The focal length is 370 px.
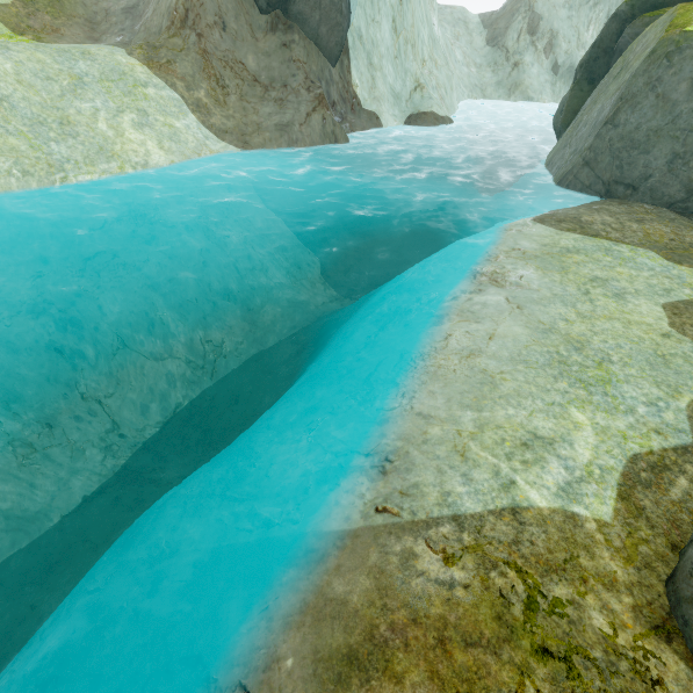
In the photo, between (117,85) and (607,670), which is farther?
(117,85)

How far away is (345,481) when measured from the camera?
16.3 feet

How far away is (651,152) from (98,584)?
753 inches

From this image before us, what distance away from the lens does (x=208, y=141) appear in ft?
55.4

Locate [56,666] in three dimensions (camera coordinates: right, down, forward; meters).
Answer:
(-3.52, 3.89, 4.43)

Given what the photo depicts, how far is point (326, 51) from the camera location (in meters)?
20.5

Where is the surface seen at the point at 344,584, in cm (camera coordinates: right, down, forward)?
(-2, 244, 376)

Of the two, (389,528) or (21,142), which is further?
(21,142)

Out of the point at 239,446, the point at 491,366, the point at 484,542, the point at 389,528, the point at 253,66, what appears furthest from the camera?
the point at 253,66

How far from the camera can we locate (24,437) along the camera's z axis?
10.1 m

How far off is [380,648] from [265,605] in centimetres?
135

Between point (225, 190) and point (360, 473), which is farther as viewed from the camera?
point (225, 190)

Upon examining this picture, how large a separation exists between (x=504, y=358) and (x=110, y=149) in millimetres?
15844

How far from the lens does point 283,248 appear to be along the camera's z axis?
16.8 meters

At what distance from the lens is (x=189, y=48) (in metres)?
17.8

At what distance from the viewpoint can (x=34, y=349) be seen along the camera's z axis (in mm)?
10713

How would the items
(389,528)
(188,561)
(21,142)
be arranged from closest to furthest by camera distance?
(389,528)
(188,561)
(21,142)

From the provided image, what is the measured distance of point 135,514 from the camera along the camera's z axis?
9950 millimetres

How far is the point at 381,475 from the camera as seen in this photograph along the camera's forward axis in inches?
192

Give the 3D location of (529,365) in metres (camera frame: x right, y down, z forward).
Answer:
(3.13, 0.32, 6.34)

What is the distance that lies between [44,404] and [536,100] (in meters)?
48.1

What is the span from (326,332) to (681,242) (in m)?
11.1

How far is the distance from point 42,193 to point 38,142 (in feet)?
6.80
